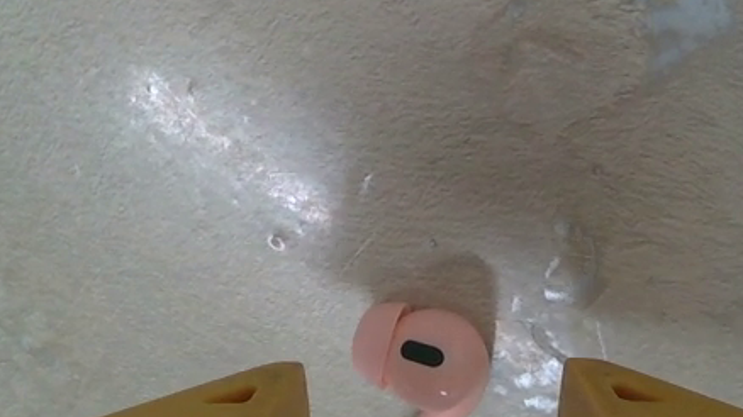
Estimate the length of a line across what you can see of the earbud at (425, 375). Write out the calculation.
Physical span ~ 1.7 cm
Endpoints: (392, 391), (486, 348)
Apparent span = sqrt((486 - 392)**2 + (391 - 348)**2) = 103 px
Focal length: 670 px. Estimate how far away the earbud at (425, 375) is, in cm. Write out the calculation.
Distance = focal length * physical span / apparent span = 670 * 1.7 / 103 = 11.1 cm
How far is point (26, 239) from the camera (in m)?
0.123
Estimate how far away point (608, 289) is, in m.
0.104
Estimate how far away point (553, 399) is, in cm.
11.2
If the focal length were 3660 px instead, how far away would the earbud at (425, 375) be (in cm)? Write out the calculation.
Distance = focal length * physical span / apparent span = 3660 * 1.7 / 103 = 60.4 cm
